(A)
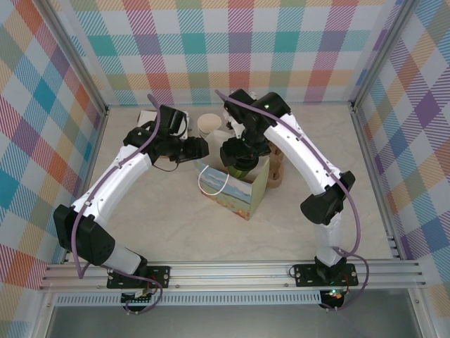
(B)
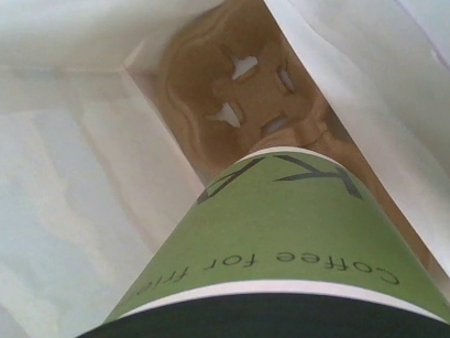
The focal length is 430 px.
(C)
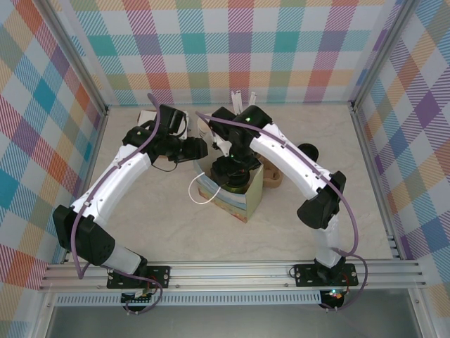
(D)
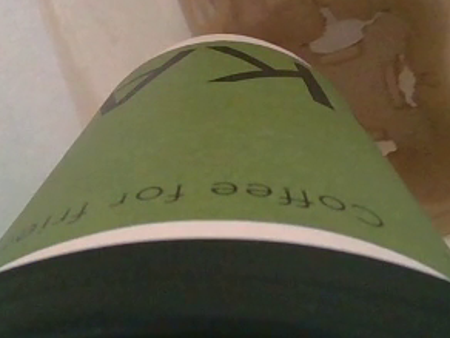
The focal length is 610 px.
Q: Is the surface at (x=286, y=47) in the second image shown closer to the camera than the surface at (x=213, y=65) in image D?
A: No.
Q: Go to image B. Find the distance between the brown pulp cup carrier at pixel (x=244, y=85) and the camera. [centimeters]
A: About 31.9 centimetres.
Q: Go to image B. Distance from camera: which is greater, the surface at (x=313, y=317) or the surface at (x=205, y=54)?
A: The surface at (x=205, y=54).
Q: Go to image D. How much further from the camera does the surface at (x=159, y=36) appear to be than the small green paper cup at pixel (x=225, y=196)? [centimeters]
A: About 21.3 centimetres.
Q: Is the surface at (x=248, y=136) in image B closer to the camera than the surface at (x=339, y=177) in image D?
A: No.
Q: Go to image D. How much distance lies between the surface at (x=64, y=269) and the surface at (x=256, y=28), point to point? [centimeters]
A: About 23.2 centimetres.
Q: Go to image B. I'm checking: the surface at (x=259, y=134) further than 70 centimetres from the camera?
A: No.
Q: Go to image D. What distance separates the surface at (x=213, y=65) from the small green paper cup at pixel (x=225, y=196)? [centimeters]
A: About 6.4 centimetres.
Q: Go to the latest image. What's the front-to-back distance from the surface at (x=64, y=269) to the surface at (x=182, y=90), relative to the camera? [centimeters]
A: About 5.5 centimetres.
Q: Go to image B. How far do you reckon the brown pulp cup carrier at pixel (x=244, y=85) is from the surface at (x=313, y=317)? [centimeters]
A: About 27.6 centimetres.
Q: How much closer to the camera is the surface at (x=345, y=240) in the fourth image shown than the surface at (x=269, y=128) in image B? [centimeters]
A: 24.6 centimetres.
